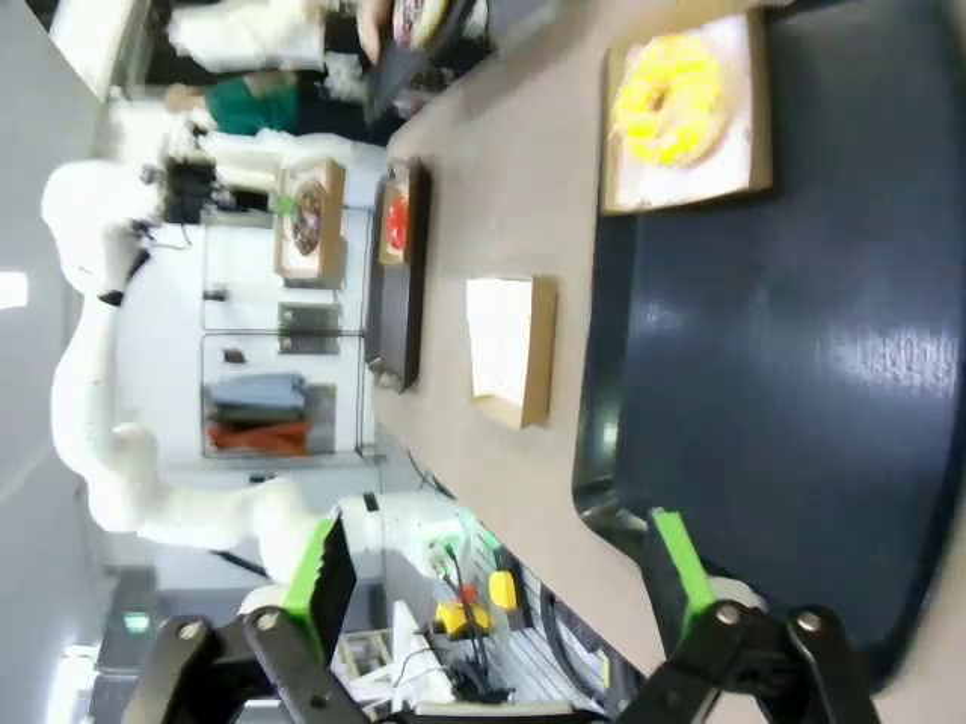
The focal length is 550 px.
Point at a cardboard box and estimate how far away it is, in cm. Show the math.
Pixel: (510, 320)
Edge pixels: (511, 278), (511, 427)
Size in pixels = 427 - 278 = 149 px
True size ≈ 14.5 cm
Distance = focal length · true size / size in pixels = 550 · 14.5 / 149 = 53.5 cm
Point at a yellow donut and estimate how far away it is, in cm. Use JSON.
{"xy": [669, 113], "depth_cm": 30.2}
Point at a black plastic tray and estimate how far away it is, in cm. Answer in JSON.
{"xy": [773, 373], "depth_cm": 28.1}
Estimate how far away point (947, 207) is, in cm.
17.9
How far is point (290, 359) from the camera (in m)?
3.953
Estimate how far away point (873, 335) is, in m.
0.223
